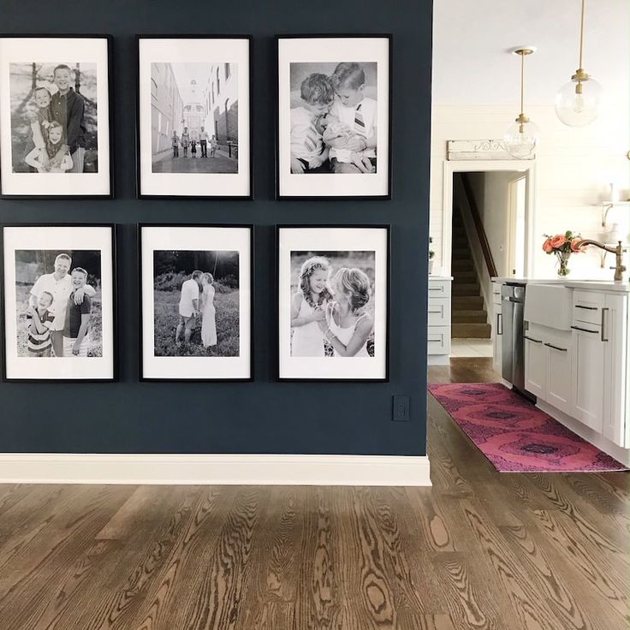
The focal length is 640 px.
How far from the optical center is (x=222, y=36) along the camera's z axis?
2.97 m

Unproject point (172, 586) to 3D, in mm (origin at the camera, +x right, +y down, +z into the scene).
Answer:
(-462, 881, 2084)

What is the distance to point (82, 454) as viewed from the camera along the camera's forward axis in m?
3.12

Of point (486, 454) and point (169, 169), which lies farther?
point (486, 454)

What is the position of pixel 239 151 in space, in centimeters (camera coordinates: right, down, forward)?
(-35, -77, 301)

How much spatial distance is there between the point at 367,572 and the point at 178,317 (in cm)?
148

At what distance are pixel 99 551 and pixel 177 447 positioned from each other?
82cm

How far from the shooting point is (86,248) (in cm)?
304

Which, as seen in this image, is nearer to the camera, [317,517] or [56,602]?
[56,602]

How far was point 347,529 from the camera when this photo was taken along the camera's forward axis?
2.55 meters

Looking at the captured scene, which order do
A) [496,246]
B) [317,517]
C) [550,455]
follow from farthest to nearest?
[496,246]
[550,455]
[317,517]

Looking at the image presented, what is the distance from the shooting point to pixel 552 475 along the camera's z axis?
3230 mm

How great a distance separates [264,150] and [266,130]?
0.09 metres

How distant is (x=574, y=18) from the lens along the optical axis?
4844mm

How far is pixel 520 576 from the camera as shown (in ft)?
7.10

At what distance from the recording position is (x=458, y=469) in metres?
3.33

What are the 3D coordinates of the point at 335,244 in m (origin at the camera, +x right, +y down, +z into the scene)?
(0.09, -0.33, 3.01)

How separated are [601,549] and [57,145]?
113 inches

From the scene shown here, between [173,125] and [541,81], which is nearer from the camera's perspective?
[173,125]

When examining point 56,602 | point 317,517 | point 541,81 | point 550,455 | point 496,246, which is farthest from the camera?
point 496,246

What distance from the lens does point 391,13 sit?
9.73ft

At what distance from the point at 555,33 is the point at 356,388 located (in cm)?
378

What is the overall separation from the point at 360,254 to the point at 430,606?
5.18 ft
